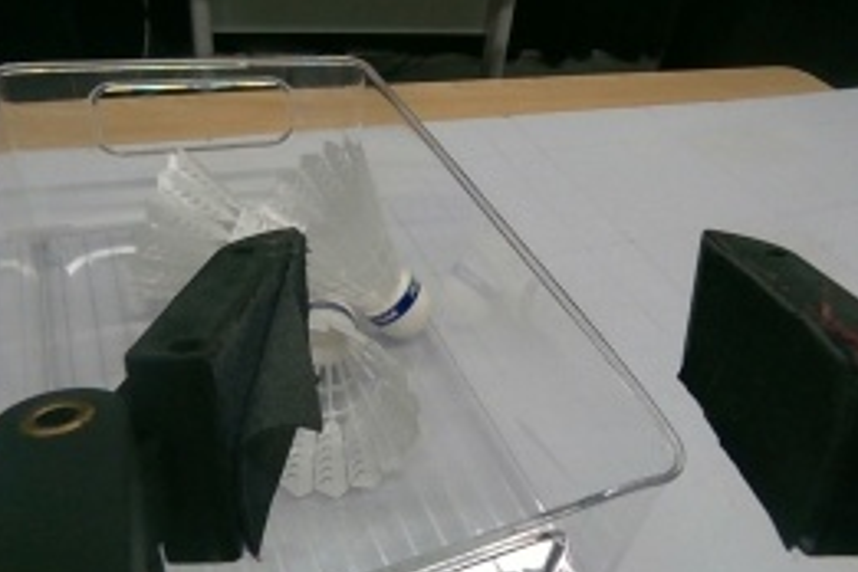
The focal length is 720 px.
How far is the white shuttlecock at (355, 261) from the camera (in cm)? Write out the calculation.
Physical size ~ 7.7 cm
Edge pixels: (308, 156), (388, 333)
Size in the image = sqrt((388 - 308)**2 + (333 - 156)**2) = 194 px
Depth = focal length * physical size / size in the image = 720 * 7.7 / 194 = 28.6 cm
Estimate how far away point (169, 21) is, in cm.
156.2
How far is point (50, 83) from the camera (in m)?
0.290
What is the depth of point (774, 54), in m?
1.177
